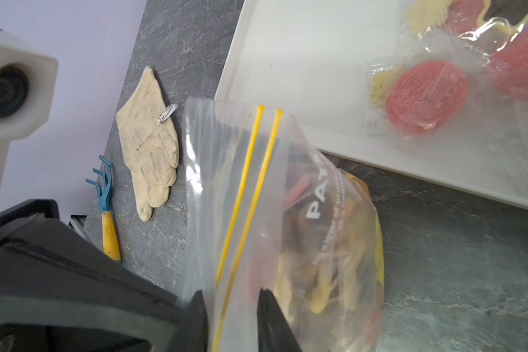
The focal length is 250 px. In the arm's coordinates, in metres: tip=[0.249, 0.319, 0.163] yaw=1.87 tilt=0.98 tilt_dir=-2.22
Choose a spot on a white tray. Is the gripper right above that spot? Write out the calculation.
White tray: pixel (319, 15)
Where the gripper would land: (352, 272)
Offset right in the image ~ -0.001 m
Offset up in the image ~ 0.233 m
Image right, in the arm's axes = (cos(yaw), sin(yaw)) = (cos(1.87), sin(1.87)) = (-0.295, 0.956)
Image up, in the arm's axes = (-sin(yaw), cos(yaw)) = (-0.956, -0.295)
Move = offset right * image right + offset up * image up = -0.001 * (-0.295, 0.956) + 0.233 * (-0.956, -0.295) = (-0.222, -0.070) m
New position = tip + move = (0.249, 0.319) + (-0.222, -0.070) = (0.027, 0.249) m
Length of the move = sqrt((-0.222)**2 + (-0.070)**2) = 0.233 m
Lined up (within 0.02 m)? 0.233 >= 0.02, so no
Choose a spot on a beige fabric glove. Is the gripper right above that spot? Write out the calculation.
Beige fabric glove: pixel (149, 140)
Where the gripper would land: (352, 272)
Offset right in the image ~ -0.296 m
Offset up in the image ~ 0.174 m
Image right, in the arm's axes = (cos(yaw), sin(yaw)) = (cos(1.87), sin(1.87)) = (-0.295, 0.956)
Image up, in the arm's axes = (-sin(yaw), cos(yaw)) = (-0.956, -0.295)
Move = offset right * image right + offset up * image up = -0.296 * (-0.295, 0.956) + 0.174 * (-0.956, -0.295) = (-0.079, -0.334) m
New position = tip + move = (0.249, 0.319) + (-0.079, -0.334) = (0.170, -0.015) m
Length of the move = sqrt((-0.079)**2 + (-0.334)**2) = 0.343 m
Lined up (within 0.02 m)? 0.343 >= 0.02, so no
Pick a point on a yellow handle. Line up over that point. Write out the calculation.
Yellow handle: pixel (109, 238)
Where the gripper would land: (352, 272)
Offset right in the image ~ -0.392 m
Offset up in the image ~ 0.024 m
Image right, in the arm's axes = (cos(yaw), sin(yaw)) = (cos(1.87), sin(1.87)) = (-0.295, 0.956)
Image up, in the arm's axes = (-sin(yaw), cos(yaw)) = (-0.956, -0.295)
Move = offset right * image right + offset up * image up = -0.392 * (-0.295, 0.956) + 0.024 * (-0.956, -0.295) = (0.093, -0.382) m
New position = tip + move = (0.249, 0.319) + (0.093, -0.382) = (0.342, -0.063) m
Length of the move = sqrt(0.093**2 + (-0.382)**2) = 0.393 m
Lined up before the move (within 0.02 m)? 0.393 >= 0.02, so no
